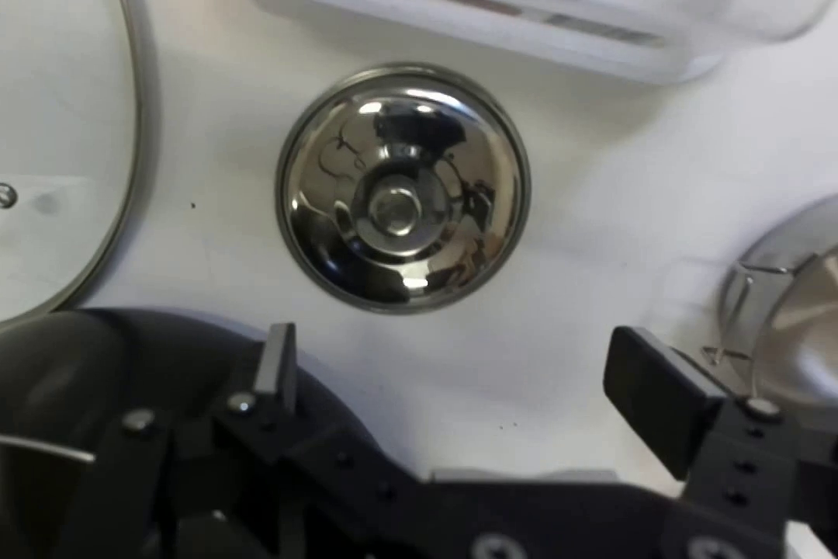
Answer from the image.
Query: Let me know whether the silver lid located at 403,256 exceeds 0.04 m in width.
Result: yes
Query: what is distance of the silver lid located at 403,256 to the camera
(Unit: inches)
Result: 8.7 in
